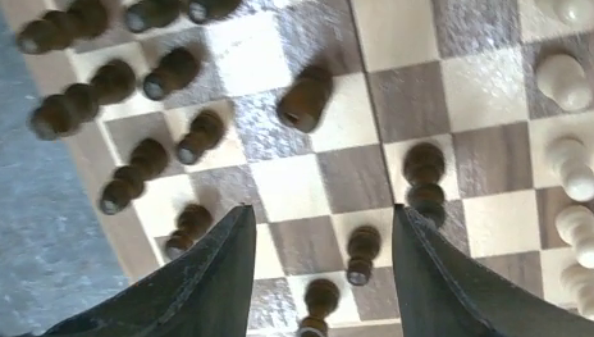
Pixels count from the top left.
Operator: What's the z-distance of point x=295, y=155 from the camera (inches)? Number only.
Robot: 9.3
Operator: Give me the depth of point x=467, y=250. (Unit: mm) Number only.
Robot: 240
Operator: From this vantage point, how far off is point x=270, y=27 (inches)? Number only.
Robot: 8.4
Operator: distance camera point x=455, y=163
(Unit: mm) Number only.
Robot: 222
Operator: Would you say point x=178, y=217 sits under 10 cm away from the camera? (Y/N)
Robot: N
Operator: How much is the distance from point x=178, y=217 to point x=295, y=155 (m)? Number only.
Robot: 0.065
